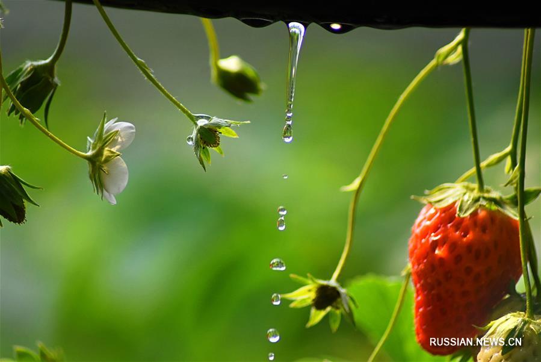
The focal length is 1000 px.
[request] How far is the elongated water drop at (292, 76) from me, looking through this camera?
A: 0.37 metres
B: 0.24 metres
[reply] B
[request] Find the distance between the spot at pixel (531, 12) and the camera.
A: 0.41 metres
B: 0.19 metres
C: 0.13 metres
D: 0.28 metres
[reply] B
[request] Checking: how far is the spot at pixel (301, 4) from my camera right now?
A: 0.59 metres
B: 0.11 metres
C: 0.34 metres
D: 0.20 metres
[reply] D
[request] distance camera the spot at pixel (491, 229)
A: 0.27 metres
B: 0.18 metres
[reply] A
